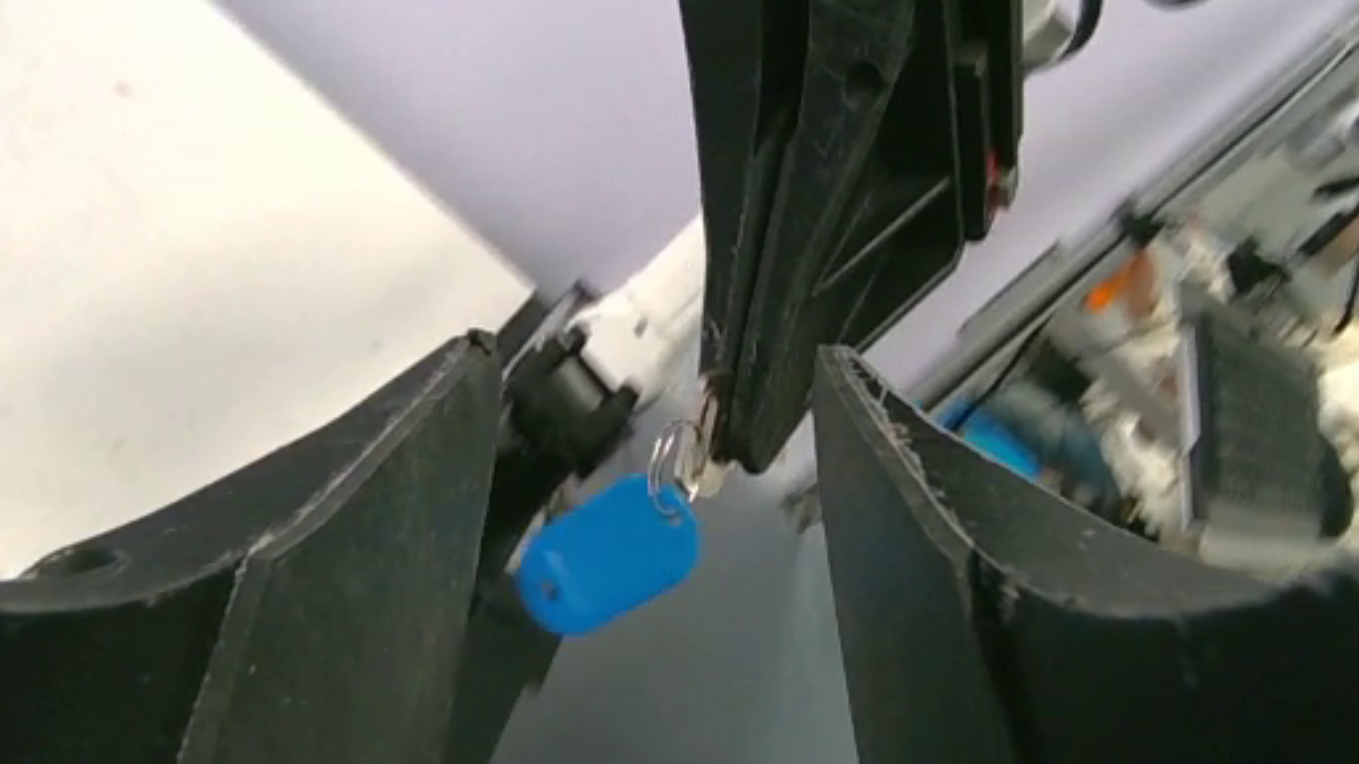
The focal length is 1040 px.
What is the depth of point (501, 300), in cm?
88.6
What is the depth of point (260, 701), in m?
0.068
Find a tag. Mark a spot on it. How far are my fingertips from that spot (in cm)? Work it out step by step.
Where the fingertips would meet: pixel (649, 361), depth ≈ 14.9 cm
Tag: pixel (622, 548), depth ≈ 18.9 cm
Forward = object depth - fingertip depth = 18.9 - 14.9 = 4.0 cm
Right of the fingertips ≈ -0.6 cm
Down from the fingertips ≈ 3.9 cm
Distance = √(forward² + right² + down²) = √(4.0² + (-0.6)² + 3.9²) = 5.6 cm
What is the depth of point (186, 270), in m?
0.659
